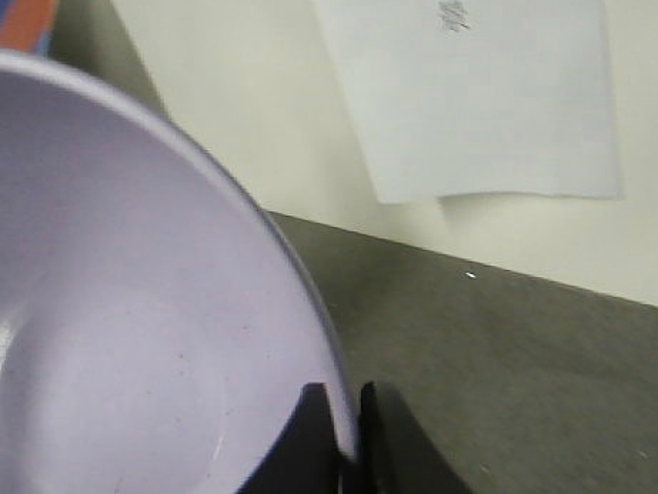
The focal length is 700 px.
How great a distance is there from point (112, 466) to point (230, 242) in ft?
0.209

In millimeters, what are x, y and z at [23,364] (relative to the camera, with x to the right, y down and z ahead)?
(-71, 27, 168)

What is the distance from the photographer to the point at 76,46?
0.983m

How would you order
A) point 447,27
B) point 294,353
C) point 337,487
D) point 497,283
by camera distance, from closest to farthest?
point 337,487, point 294,353, point 447,27, point 497,283

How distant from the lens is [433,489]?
3.25 inches

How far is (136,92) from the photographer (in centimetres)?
94.7

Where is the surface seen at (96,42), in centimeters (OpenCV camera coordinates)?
(-29.9, -26.5, 93.5)

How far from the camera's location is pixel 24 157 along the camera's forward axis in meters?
0.141

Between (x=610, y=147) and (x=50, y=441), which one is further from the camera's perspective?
(x=610, y=147)

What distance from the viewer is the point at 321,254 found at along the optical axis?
81.2 cm

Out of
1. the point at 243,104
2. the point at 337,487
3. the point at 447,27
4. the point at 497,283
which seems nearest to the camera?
the point at 337,487

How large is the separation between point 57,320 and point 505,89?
43.8 cm

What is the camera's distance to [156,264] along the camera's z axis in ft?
0.515

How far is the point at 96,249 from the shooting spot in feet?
0.519

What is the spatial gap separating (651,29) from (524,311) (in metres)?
0.273

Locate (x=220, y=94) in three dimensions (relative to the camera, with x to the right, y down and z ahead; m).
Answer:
(-0.125, -0.176, 0.827)

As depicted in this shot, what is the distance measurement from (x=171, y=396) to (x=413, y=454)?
3.46 inches

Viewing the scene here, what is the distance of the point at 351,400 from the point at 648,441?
0.465 m

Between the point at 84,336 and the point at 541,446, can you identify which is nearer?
the point at 84,336

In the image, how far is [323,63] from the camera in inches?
26.71

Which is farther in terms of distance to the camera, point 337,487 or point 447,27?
point 447,27

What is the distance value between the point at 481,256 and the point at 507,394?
170mm

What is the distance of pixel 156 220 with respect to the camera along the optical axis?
14.9 cm
